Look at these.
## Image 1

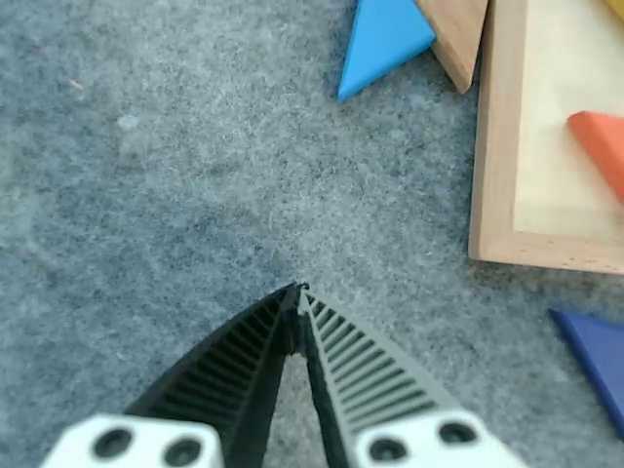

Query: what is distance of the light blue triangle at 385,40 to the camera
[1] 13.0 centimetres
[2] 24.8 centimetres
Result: 1
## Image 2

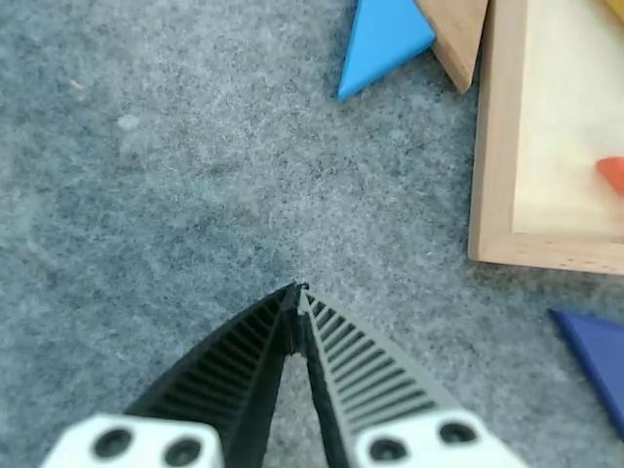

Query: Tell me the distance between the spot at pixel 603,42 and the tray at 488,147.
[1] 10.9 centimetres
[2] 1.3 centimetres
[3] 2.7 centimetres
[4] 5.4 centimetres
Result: 4
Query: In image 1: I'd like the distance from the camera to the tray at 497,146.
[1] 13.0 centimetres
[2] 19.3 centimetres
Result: 1
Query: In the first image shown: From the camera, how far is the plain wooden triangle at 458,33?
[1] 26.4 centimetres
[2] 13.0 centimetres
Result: 2
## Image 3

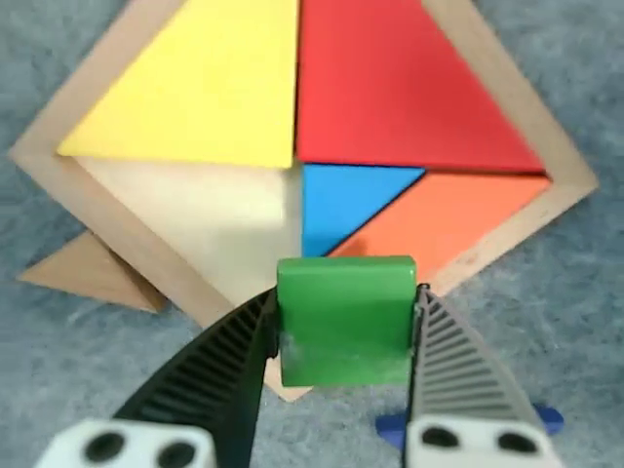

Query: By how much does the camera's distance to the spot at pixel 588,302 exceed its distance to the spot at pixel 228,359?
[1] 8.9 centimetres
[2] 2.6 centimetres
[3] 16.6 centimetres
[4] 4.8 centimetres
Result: 4
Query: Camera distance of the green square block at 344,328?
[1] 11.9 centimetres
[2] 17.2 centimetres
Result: 1
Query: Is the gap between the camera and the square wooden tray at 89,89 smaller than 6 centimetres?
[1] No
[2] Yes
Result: 1
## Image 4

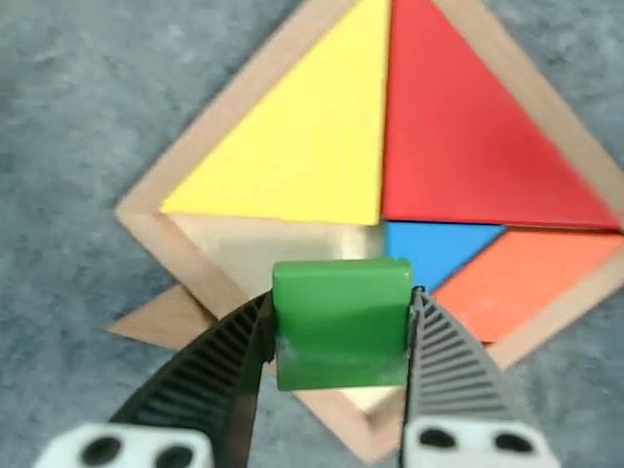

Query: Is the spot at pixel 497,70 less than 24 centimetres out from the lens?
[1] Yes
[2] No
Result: 1
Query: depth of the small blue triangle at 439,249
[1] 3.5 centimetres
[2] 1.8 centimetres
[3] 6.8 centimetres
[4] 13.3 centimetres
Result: 4
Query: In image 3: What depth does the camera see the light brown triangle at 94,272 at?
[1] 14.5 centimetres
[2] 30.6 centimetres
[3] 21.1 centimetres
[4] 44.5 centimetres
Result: 1
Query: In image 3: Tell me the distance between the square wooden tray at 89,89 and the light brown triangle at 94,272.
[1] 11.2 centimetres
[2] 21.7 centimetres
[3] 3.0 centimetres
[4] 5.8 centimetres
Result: 4
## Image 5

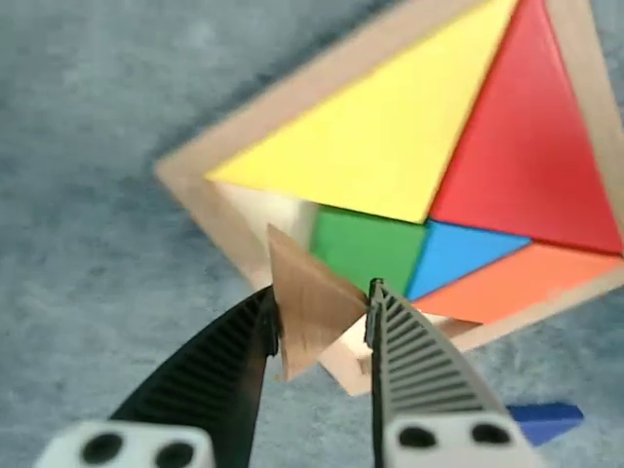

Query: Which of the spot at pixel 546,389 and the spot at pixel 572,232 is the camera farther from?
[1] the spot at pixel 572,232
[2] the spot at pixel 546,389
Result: 2
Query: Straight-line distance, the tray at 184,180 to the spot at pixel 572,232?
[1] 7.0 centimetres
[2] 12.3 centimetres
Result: 2
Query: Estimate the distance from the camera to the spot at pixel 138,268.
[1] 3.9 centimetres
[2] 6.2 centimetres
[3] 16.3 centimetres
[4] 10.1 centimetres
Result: 3
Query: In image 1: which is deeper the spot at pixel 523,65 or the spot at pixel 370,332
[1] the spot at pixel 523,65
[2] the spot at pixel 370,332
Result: 1
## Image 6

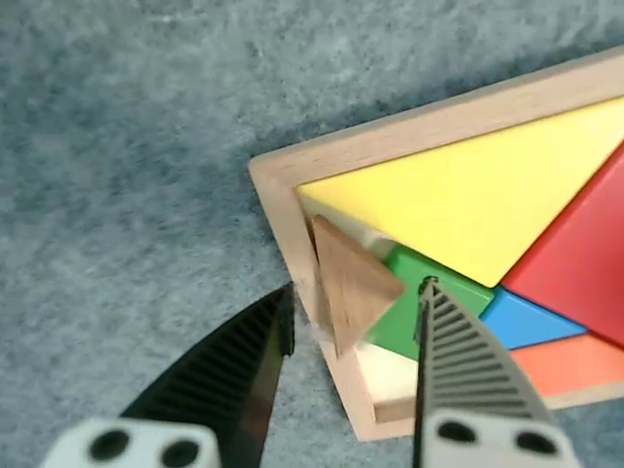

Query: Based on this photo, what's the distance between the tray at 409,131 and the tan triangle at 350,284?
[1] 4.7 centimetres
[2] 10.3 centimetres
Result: 1
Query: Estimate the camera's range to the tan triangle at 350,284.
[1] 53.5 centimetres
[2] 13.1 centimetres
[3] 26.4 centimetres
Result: 2
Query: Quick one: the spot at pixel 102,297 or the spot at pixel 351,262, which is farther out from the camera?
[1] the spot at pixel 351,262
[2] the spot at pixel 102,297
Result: 2
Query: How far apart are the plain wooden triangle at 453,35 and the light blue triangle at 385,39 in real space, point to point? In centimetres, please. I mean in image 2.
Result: 2.0 centimetres
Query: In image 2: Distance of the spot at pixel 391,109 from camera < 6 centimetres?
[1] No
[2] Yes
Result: 1
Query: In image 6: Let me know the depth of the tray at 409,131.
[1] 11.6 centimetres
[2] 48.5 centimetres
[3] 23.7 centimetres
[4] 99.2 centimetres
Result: 1
